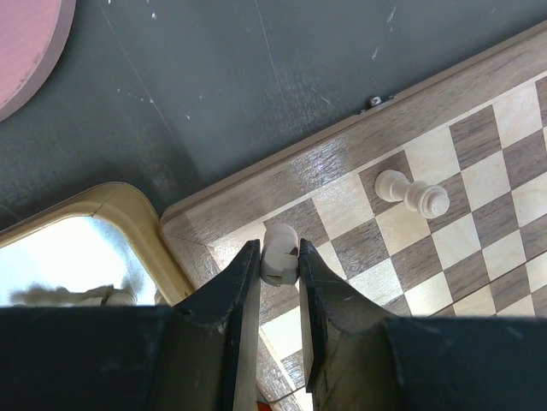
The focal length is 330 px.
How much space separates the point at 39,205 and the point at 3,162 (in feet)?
0.090

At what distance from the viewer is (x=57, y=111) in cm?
17.4

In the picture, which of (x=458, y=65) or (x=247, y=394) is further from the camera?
(x=458, y=65)

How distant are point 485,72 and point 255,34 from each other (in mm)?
134

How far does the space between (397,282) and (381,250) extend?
2.8 cm

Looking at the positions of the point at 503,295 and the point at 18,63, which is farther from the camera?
the point at 503,295

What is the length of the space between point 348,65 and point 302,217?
0.311ft

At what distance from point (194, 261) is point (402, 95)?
0.503 feet

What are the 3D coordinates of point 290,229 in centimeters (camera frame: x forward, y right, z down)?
(15.7, 0.6, 1.1)

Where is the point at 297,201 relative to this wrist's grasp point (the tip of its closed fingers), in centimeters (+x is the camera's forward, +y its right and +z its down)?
(3.9, 1.0, -2.2)

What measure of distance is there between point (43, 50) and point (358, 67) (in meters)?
0.161

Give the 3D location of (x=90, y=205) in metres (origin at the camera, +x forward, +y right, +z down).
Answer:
(0.142, -0.080, 0.000)

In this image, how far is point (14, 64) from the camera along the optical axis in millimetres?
141

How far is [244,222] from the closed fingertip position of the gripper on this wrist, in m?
0.042

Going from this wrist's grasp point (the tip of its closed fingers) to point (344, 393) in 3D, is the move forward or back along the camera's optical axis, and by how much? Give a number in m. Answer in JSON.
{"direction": "back", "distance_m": 0.100}

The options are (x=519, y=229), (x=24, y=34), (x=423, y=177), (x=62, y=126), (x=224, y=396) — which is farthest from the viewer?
(x=519, y=229)

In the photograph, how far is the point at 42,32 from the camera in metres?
0.140

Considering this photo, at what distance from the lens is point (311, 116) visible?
0.202 metres

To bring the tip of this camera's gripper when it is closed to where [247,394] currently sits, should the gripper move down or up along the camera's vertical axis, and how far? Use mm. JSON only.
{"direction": "down", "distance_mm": 26}

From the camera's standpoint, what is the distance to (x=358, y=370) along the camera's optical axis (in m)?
0.040

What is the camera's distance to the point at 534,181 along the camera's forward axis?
0.218 m

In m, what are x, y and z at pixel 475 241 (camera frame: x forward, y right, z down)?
(0.221, 0.132, 0.024)

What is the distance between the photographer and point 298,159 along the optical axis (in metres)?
0.182

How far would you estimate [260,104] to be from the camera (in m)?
0.194

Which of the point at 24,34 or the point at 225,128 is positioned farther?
the point at 225,128

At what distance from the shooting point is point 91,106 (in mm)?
176

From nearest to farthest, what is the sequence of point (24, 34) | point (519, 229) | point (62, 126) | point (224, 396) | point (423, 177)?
point (224, 396) → point (24, 34) → point (62, 126) → point (423, 177) → point (519, 229)
